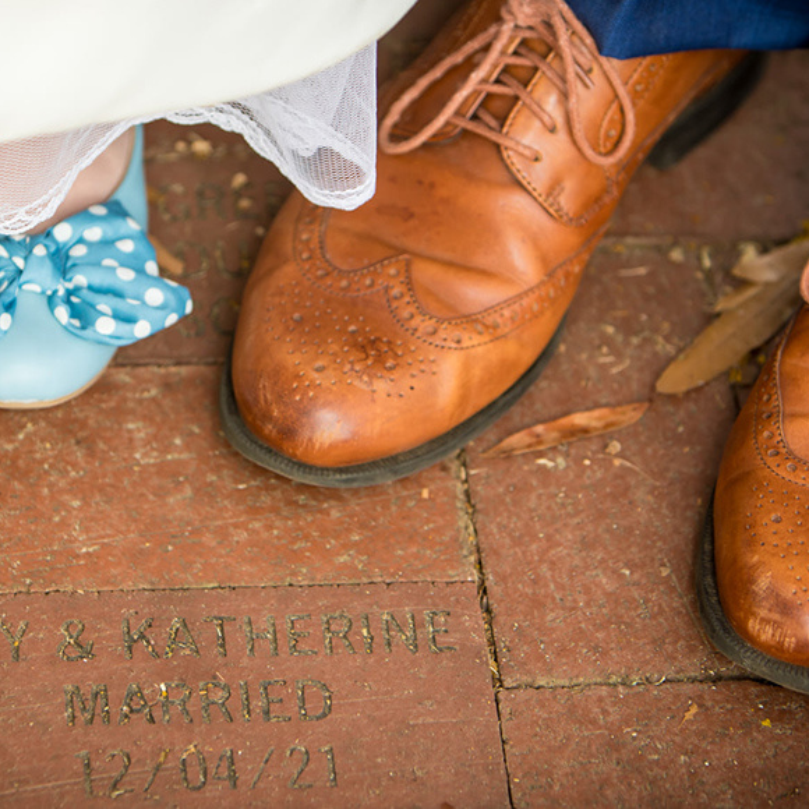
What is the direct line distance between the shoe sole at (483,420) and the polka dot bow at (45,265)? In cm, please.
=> 16
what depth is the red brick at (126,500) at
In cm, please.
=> 42
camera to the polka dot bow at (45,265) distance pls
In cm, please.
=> 41
